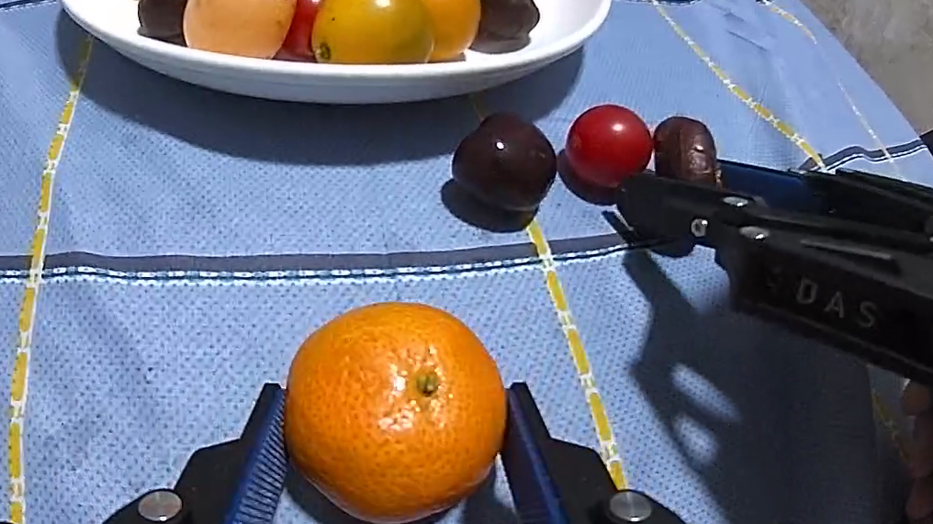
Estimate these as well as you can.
Between the mandarin at x=399, y=407 and the red tomato at x=608, y=146, the lens is nearest to the mandarin.
The width across the mandarin at x=399, y=407 works out to 43 mm.
The brown wrinkled fruit at x=684, y=142 is at a depth of 168 mm.
